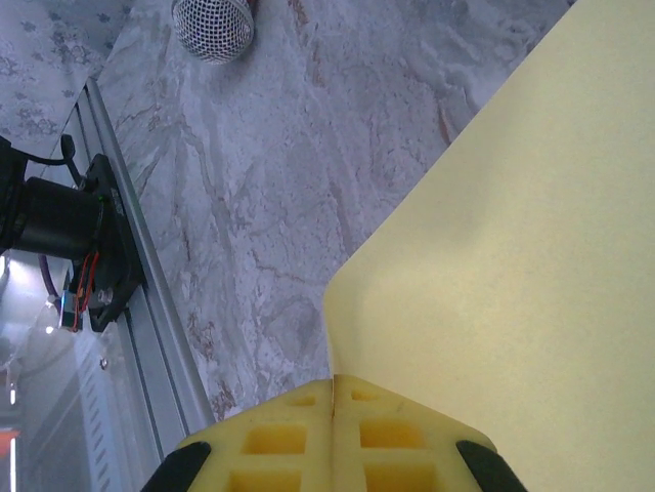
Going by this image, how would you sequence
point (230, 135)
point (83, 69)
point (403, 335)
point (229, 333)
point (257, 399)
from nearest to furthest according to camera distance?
point (403, 335) < point (257, 399) < point (229, 333) < point (230, 135) < point (83, 69)

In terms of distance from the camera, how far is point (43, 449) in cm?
36.2

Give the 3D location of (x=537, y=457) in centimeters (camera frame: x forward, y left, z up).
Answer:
(10.4, -5.5, -5.5)

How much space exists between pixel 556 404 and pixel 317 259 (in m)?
0.11

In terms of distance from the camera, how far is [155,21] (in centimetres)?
42.5

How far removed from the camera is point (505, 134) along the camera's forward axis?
0.14 meters

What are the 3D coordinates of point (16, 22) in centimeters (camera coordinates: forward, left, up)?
(47.2, 37.0, 26.6)

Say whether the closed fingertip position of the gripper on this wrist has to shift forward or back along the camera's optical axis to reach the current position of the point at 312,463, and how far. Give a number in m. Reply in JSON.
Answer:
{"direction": "back", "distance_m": 0.035}

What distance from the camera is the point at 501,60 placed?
149 mm

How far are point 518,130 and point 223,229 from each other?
0.17 m

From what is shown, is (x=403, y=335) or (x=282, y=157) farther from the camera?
(x=282, y=157)

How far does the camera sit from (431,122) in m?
0.16

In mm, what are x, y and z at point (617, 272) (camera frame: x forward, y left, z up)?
(103, -75, -7)

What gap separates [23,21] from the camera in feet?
1.55

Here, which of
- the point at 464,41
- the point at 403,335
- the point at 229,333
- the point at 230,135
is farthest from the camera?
the point at 230,135

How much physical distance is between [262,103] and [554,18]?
0.540 feet

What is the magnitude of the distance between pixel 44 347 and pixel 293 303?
0.36 meters

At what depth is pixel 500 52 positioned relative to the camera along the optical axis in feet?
0.49

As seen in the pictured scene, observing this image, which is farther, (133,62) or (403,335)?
(133,62)

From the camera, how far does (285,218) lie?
8.26 inches

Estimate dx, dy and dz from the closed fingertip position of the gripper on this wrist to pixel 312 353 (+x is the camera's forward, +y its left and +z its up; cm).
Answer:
(8.4, 0.8, -1.2)

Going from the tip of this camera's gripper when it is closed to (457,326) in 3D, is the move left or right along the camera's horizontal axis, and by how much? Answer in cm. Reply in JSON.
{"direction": "right", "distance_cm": 3.8}

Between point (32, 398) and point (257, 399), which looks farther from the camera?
point (32, 398)

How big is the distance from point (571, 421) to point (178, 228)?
0.26 meters

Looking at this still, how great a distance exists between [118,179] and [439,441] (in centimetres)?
39.8

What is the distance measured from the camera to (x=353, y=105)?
19.6 cm

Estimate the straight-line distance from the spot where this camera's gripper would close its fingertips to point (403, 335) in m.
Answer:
0.04
